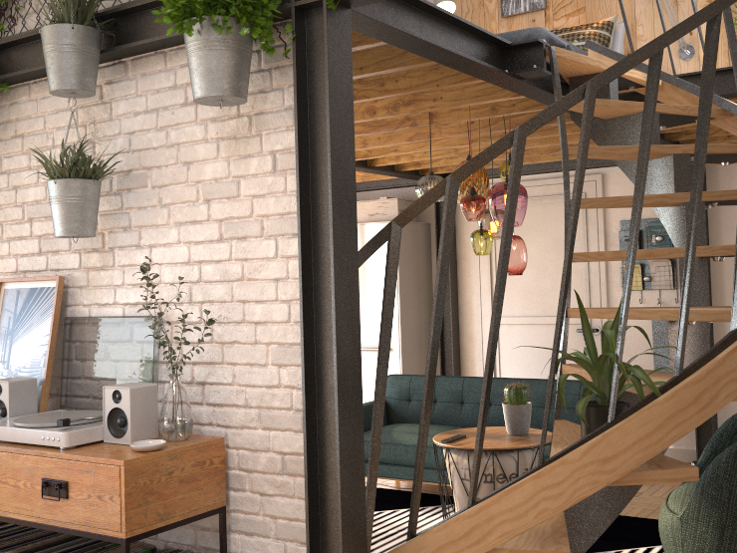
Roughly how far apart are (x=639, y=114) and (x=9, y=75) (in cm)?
272

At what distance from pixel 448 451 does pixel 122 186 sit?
7.34 feet

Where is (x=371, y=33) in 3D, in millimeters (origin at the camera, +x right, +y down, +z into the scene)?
(12, -859, 3094)

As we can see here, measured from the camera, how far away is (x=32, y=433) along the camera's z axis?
9.86ft

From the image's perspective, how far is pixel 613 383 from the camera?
2678 mm

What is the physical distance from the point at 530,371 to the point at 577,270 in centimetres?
96

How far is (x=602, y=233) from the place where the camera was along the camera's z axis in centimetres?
713

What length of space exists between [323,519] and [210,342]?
2.45 ft

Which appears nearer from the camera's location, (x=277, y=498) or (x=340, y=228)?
(x=340, y=228)

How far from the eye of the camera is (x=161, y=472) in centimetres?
282

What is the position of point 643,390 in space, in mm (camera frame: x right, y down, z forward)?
(901, 372, 2864)

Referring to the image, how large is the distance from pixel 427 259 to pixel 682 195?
14.9 feet

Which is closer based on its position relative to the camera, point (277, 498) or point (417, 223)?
point (277, 498)

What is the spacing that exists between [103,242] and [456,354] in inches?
191

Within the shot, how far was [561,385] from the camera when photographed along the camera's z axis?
8.85ft

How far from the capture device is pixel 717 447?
4.14m

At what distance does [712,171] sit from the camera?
21.8 ft

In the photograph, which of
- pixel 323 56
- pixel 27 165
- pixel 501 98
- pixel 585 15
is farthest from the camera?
pixel 585 15

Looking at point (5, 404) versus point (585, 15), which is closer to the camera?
point (5, 404)

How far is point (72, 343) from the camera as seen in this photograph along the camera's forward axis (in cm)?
352

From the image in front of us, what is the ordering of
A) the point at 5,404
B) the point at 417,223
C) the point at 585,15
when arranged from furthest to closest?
the point at 417,223 → the point at 585,15 → the point at 5,404

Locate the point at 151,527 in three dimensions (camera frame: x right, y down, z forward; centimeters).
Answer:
(-66, 77, 278)

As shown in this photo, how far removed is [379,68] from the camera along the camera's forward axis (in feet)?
12.4
